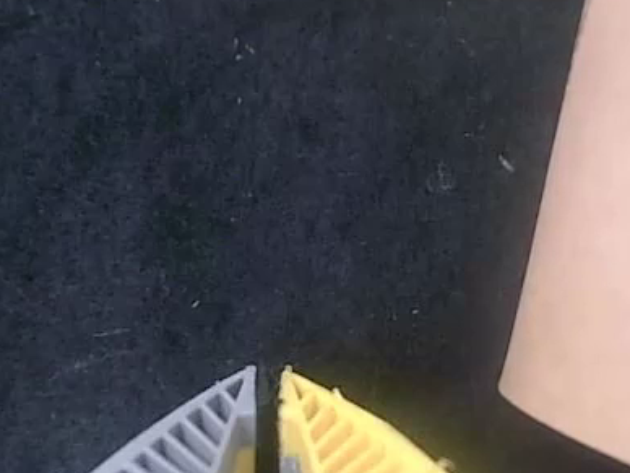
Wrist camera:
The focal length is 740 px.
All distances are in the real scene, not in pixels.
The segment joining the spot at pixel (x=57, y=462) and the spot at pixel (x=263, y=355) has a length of 42mm.
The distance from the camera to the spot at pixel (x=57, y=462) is 134mm.
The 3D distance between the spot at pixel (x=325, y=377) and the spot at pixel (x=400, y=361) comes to 14mm.
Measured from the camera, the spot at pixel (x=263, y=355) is 135mm away.
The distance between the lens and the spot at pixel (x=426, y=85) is 141mm.
